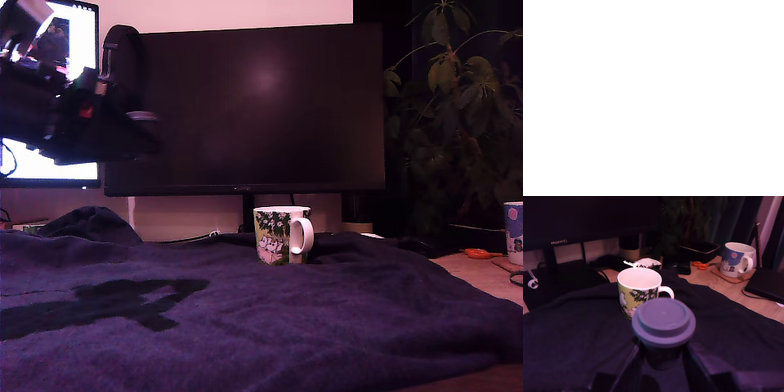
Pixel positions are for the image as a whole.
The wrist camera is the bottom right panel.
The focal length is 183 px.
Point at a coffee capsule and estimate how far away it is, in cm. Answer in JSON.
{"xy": [663, 323], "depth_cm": 9.4}
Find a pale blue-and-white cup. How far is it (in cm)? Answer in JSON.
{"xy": [736, 260], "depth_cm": 51.0}
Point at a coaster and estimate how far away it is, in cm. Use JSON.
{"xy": [726, 275], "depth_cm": 54.6}
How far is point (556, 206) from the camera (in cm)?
34.0
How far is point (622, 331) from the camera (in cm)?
32.9
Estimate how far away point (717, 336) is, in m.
0.332
